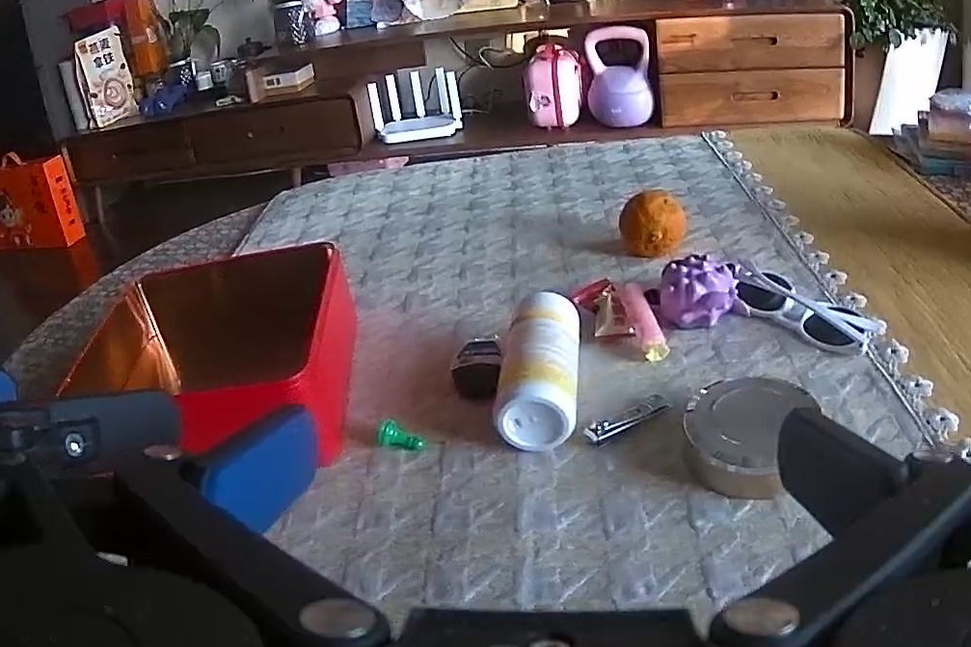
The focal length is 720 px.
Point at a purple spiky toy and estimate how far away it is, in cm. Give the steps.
Position in the image: (697, 289)
Edge pixels: (657, 291), (736, 291)
Span in pixels = 736 - 657 = 79 px
Real span ≈ 5.3 cm
Distance from the camera = focal length · real span / span in pixels = 720 · 5.3 / 79 = 48.3 cm
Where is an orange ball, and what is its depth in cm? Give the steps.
Position in the image: (653, 222)
Edge pixels: (618, 224), (687, 224)
Span in pixels = 687 - 618 = 69 px
Real span ≈ 5.5 cm
Distance from the camera = focal length · real span / span in pixels = 720 · 5.5 / 69 = 57.4 cm
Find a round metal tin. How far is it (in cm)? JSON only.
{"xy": [746, 436], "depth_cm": 35.0}
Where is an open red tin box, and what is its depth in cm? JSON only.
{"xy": [316, 347], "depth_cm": 40.4}
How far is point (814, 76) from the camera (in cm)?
176.8
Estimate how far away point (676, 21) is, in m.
1.75
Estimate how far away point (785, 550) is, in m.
0.30
